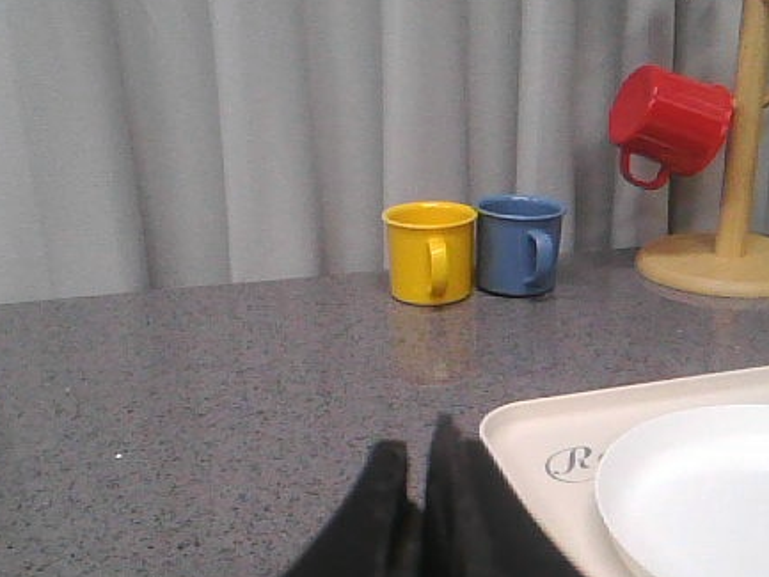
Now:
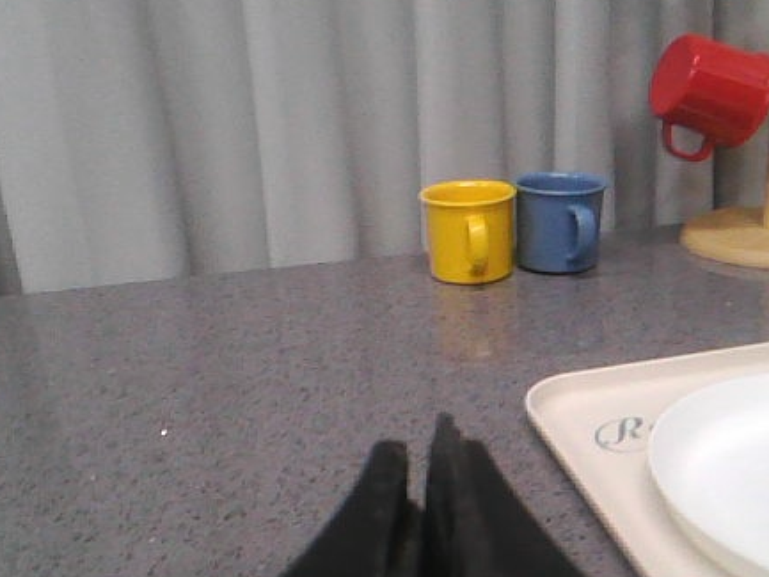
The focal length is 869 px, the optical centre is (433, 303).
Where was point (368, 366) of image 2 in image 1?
[326, 389]
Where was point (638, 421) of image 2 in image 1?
[587, 451]
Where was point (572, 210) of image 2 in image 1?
[532, 234]
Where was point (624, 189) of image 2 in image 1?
[582, 213]
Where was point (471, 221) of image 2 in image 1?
[432, 243]
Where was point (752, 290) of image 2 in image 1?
[703, 318]
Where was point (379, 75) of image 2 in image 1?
[343, 95]
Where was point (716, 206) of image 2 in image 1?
[671, 232]
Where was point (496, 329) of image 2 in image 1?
[454, 353]
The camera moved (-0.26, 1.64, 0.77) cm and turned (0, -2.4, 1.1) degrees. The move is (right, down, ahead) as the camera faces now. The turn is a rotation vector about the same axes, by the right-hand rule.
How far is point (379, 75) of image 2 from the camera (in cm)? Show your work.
Match in image 1: (343, 95)
Lens distortion: small
With the camera's turn undone = (343, 95) rotated by (0, 2.4, -1.1) degrees = (376, 97)
Disparity in y = 97 - 75 = 22 px
Pixels from centre = 97 - 303 = -206 px
Depth = (focal length * move down - pixels from centre * move ahead) / disparity = (869 * 1.64 - (-206) * 0.77) / 22 = (1425.16 - (-158.62)) / 22 = 1583.78 / 22 = 72.0 cm
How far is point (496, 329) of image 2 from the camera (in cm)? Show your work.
Match in image 1: (454, 353)
Lens distortion: small
With the camera's turn undone = (454, 353) rotated by (0, 2.4, -1.1) degrees = (491, 352)
Disparity in y = 352 - 329 = 23 px
Pixels from centre = 352 - 303 = 49 px
Depth = (focal length * move down - pixels from centre * move ahead) / disparity = (869 * 1.64 - 49 * 0.77) / 23 = (1425.16 - 37.73) / 23 = 1387.43 / 23 = 60.3 cm
